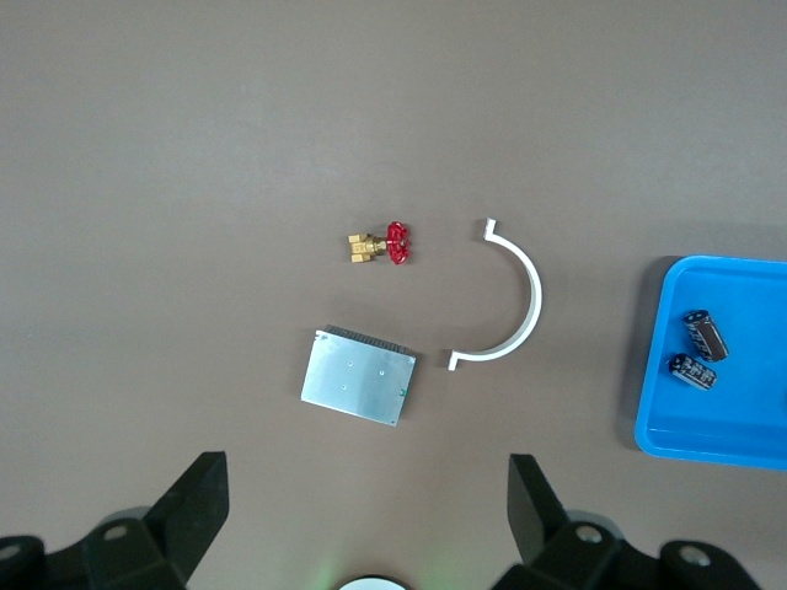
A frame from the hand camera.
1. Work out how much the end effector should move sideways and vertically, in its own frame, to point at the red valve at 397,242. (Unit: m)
0.010 to the right, then 0.095 up
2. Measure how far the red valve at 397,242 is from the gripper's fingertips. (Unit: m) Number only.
0.426
